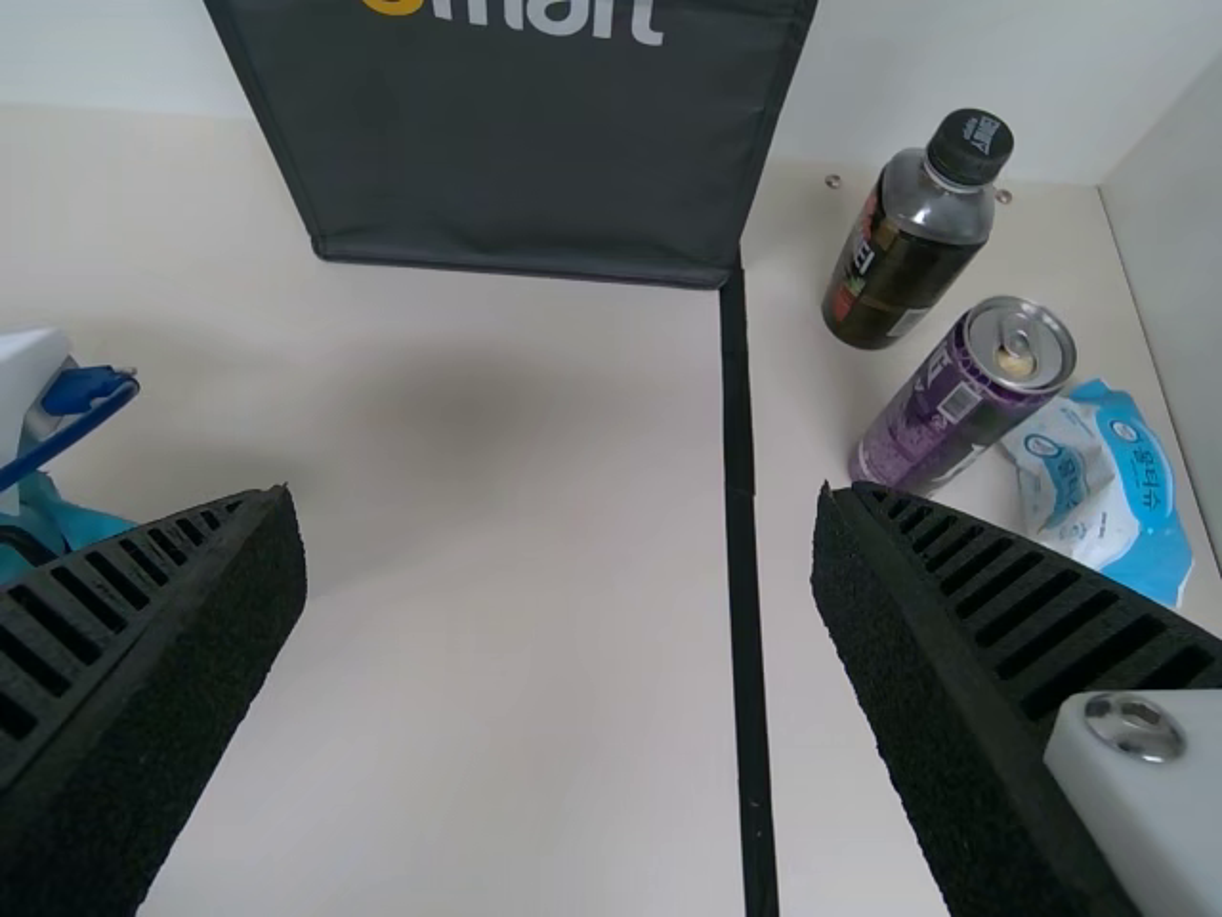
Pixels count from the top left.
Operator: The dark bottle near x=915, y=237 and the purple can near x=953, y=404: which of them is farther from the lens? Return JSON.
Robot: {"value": "dark bottle"}
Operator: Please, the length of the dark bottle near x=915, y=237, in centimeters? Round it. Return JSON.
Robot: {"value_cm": 17}
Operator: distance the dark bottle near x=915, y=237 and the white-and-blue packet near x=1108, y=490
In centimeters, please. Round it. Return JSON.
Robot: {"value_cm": 18}
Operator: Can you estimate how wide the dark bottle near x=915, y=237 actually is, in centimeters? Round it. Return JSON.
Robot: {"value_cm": 7}
